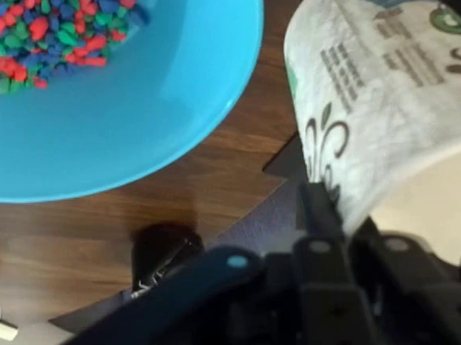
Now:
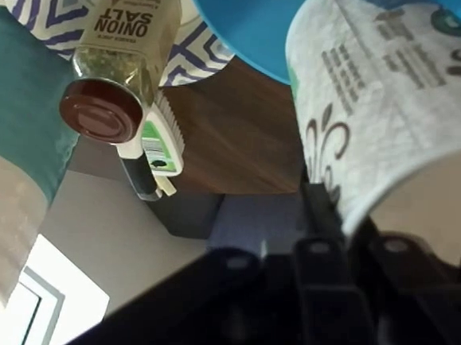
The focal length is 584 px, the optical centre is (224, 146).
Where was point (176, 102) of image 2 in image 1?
out of view
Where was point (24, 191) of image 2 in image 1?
out of view
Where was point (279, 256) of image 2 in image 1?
on the gripper
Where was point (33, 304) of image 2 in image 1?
out of view
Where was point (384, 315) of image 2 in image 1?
on the gripper
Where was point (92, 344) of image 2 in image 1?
on the gripper
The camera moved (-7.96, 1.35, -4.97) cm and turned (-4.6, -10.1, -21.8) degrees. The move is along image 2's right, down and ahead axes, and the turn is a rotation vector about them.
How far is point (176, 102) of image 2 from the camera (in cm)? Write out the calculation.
In image 1: out of view, so can't triangulate
Depth by eye ≈ 48.1 cm
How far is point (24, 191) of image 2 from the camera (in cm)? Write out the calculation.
In image 1: out of view, so can't triangulate
Depth by eye ≈ 36.8 cm
